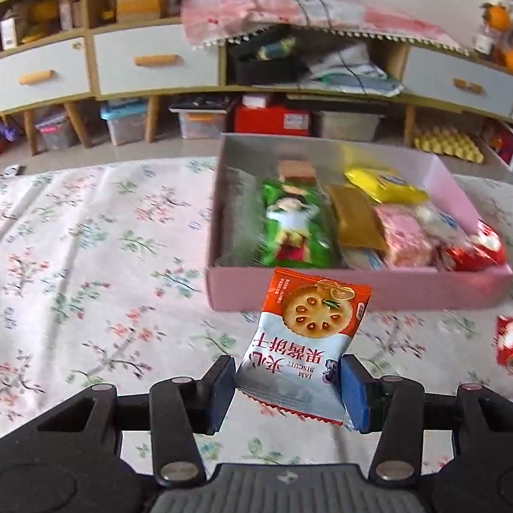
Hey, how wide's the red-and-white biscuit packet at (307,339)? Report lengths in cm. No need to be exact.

About 4 centimeters.

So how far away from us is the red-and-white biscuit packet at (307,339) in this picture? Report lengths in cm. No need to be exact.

About 16 centimeters.

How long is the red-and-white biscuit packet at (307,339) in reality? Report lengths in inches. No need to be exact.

About 2 inches.

